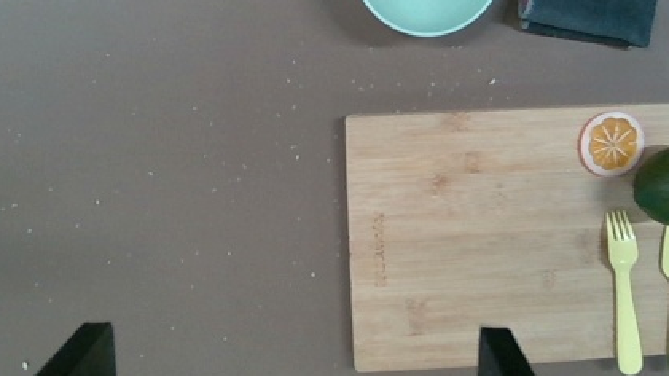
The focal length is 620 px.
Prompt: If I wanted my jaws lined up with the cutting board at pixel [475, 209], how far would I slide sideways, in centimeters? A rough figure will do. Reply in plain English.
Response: The side-to-side move that centers the gripper on the cutting board is 13cm right.

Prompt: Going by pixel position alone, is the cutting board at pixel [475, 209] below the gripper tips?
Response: No.

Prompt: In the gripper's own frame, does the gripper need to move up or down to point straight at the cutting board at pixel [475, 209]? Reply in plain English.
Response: In gripper coordinates, the vertical direction toward the cutting board at pixel [475, 209] is down.

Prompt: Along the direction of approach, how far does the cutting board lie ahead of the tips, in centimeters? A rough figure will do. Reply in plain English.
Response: The gripper's remaining advance to be level with the cutting board is 38cm.

